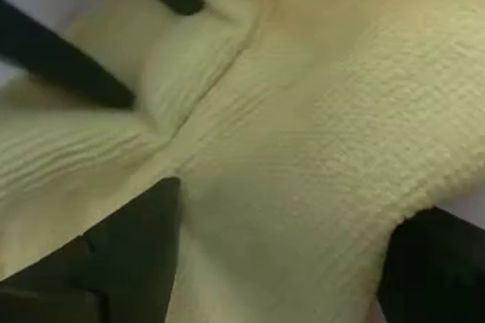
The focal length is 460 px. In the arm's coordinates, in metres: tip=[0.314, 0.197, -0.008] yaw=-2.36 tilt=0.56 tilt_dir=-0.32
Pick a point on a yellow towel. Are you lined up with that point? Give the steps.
Yellow towel: pixel (381, 69)
Spot straight below the gripper: (268, 192)
Gap right in the picture ≈ 0.027 m
Gap up in the picture ≈ 0.027 m
Picture right, in the arm's axes = (cos(yaw), sin(yaw)) = (cos(-2.36), sin(-2.36)) = (-0.710, -0.704)
Picture up, in the arm's axes = (-sin(yaw), cos(yaw)) = (0.704, -0.710)
Move = gap right × picture right + gap up × picture up = 0.027 × (-0.710, -0.704) + 0.027 × (0.704, -0.710) = (0.000, -0.038) m
Goal = tip + move = (0.314, 0.197) + (0.000, -0.038) = (0.314, 0.159) m
Length of the move = √(0.000² + (-0.038)²) = 0.038 m
Lined up (within 0.02 m)? 0.038 ≥ 0.02, so no
